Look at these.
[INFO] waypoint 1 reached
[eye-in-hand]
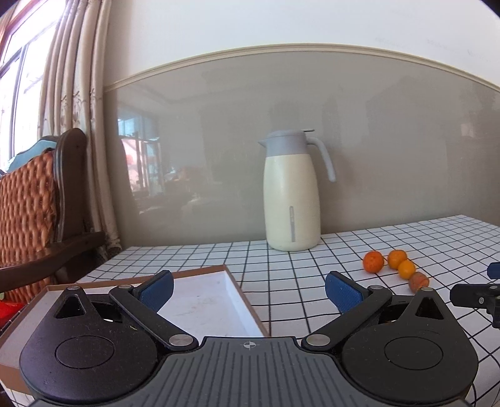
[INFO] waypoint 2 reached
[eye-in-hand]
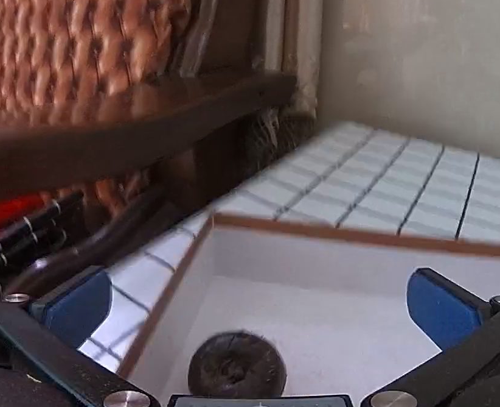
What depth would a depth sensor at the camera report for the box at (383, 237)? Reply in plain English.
Looking through the camera, the box at (383, 237) is about 25.8 centimeters away.
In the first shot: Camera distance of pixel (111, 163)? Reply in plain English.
Pixel (111, 163) has a depth from the camera of 65.2 centimeters.
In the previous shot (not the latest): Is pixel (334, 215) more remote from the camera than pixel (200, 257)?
yes
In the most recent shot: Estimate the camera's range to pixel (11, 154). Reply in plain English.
The camera sees pixel (11, 154) at a depth of 25.7 centimeters.
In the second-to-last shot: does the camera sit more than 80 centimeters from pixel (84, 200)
no
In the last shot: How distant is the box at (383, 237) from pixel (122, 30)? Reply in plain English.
A straight line from pixel (122, 30) to the box at (383, 237) would be 41.3 centimeters long.
